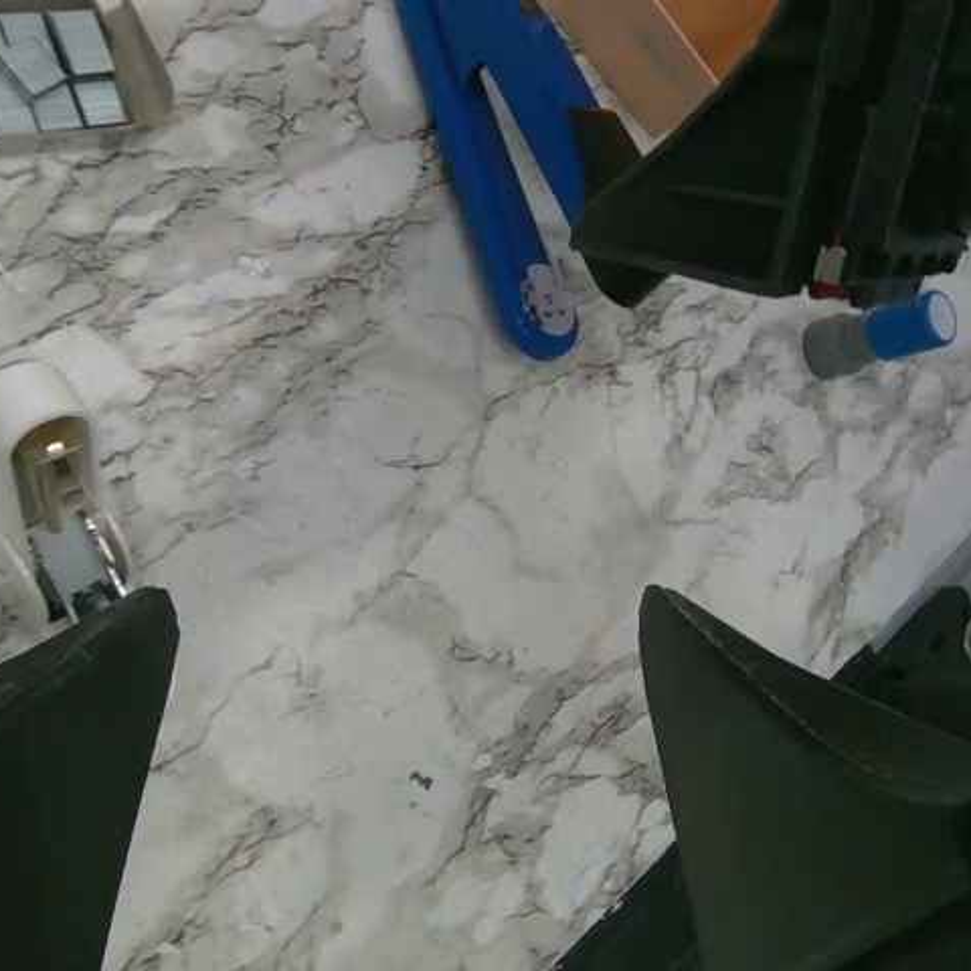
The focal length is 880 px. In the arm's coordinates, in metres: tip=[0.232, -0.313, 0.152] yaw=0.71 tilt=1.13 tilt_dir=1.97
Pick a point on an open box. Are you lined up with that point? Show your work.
Open box: pixel (138, 81)
Spot straight below the gripper: (166, 623)
Offset right in the image: about -0.021 m
Offset up in the image: about 0.162 m
Image right, in the arm's axes = (cos(yaw), sin(yaw)) = (cos(0.71), sin(0.71)) = (0.758, 0.652)
Image up, in the arm's axes = (-sin(yaw), cos(yaw)) = (-0.652, 0.758)
Move = offset right * image right + offset up * image up = -0.021 * (0.758, 0.652) + 0.162 * (-0.652, 0.758) = (-0.122, 0.109) m
Goal = tip + move = (0.232, -0.313) + (-0.122, 0.109) = (0.110, -0.204) m
Distance to move = sqrt((-0.122)^2 + 0.109^2) = 0.164 m
Lined up (within 0.02 m)? 0.164 >= 0.02, so no
